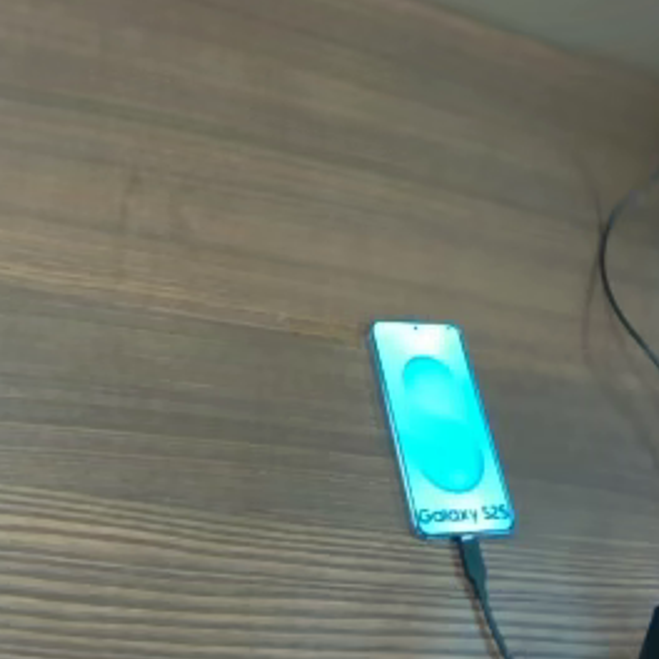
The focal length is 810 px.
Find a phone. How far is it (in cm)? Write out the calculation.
Pixel: (458, 500)
Edge pixels: (419, 323), (467, 535)
Size in the image = sqrt((467 - 419)^2 + (535 - 323)^2) = 217 px
Physical size ≈ 14.2 cm
Depth = focal length * physical size / size in the image = 810 * 14.2 / 217 = 53.0 cm
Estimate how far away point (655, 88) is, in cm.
81.5
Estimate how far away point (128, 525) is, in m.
0.417
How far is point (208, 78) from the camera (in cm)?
59.4
